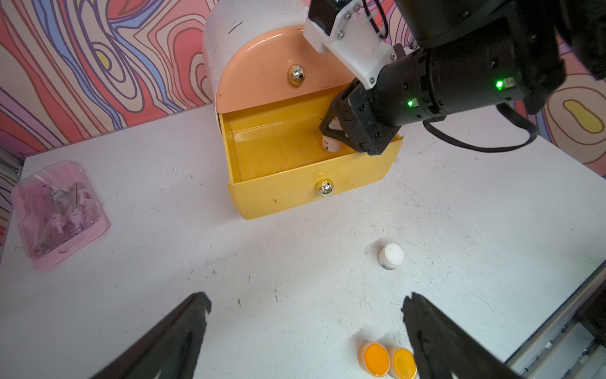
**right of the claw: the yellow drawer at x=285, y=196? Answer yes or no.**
No

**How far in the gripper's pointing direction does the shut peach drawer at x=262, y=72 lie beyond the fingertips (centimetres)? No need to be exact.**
The shut peach drawer at x=262, y=72 is 23 centimetres ahead.

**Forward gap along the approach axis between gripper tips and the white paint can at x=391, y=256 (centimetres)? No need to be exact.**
18 centimetres ahead.

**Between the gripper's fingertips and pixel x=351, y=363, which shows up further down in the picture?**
Pixel x=351, y=363 is further down in the picture.

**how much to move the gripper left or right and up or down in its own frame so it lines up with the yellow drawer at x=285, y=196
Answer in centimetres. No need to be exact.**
The alignment correction needed for the yellow drawer at x=285, y=196 in the gripper's own frame is 2 centimetres to the left and 5 centimetres down.

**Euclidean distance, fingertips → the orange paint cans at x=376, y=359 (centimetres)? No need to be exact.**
The orange paint cans at x=376, y=359 is 24 centimetres away.

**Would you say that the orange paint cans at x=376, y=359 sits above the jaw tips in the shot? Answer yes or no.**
No.

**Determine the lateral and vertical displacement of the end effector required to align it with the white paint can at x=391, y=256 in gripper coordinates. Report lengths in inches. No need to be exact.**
In gripper coordinates, pointing the fingers straight at the white paint can at x=391, y=256 calls for a shift of 5 inches to the right and 6 inches down.

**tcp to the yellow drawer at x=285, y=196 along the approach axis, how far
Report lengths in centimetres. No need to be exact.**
That'd be 17 centimetres.

